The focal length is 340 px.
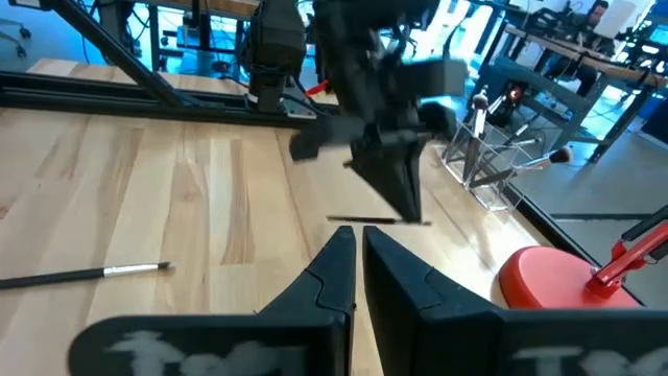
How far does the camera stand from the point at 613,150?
352.0 cm

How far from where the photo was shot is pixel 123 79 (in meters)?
0.551

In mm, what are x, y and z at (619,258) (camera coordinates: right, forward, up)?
(280, 326, -72)

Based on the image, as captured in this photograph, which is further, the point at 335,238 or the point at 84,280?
the point at 84,280

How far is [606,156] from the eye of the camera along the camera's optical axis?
336.6cm

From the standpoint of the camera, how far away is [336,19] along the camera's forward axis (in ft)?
0.930

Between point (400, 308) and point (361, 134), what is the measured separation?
0.637 feet

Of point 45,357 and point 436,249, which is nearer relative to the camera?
point 45,357

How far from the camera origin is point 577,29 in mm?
3147

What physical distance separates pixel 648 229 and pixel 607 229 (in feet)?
7.990

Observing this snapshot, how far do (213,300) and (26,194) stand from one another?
0.223m

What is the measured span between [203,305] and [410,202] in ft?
0.645

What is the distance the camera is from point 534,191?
2420 mm

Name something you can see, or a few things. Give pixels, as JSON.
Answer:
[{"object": "thin dark makeup brush", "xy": [366, 220]}]

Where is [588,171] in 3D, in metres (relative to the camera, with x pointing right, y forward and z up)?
(2.245, 2.942, 0.106)

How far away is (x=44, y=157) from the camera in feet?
1.246

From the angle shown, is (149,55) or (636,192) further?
(636,192)

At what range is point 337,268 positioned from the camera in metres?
0.075
